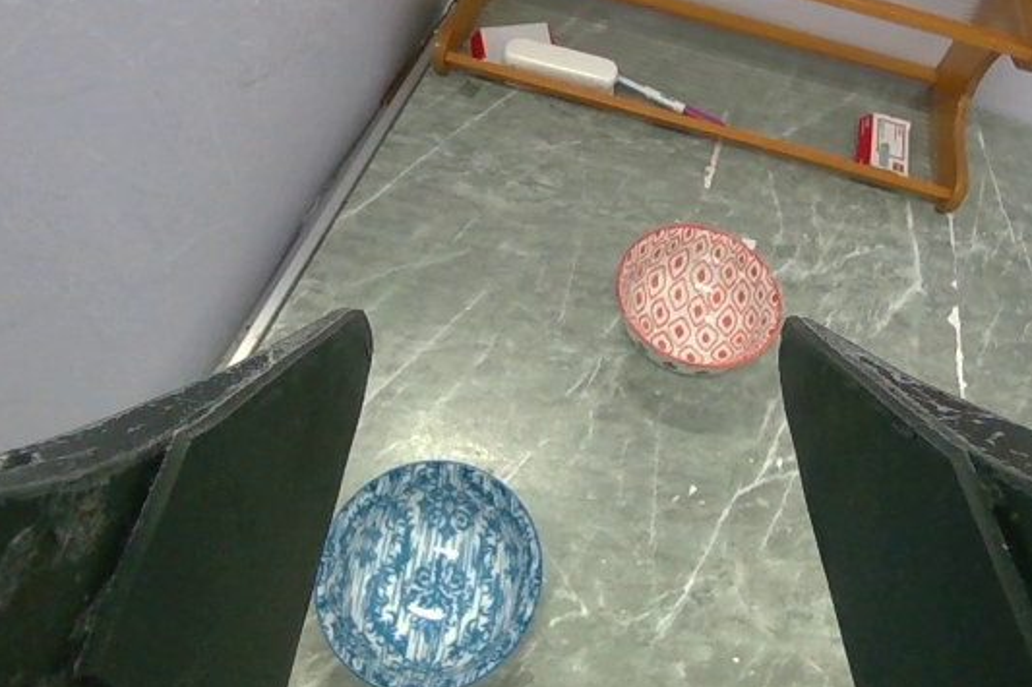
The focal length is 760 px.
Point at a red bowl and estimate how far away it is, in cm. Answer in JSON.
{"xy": [699, 295], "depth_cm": 57.9}
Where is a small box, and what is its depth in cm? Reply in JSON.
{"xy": [885, 140], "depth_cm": 70.2}
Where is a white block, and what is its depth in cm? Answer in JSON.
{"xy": [558, 60], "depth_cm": 68.5}
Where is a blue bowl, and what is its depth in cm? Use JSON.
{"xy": [430, 573], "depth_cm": 44.1}
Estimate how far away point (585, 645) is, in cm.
43.8
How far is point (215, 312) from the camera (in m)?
0.511
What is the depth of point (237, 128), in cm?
47.2
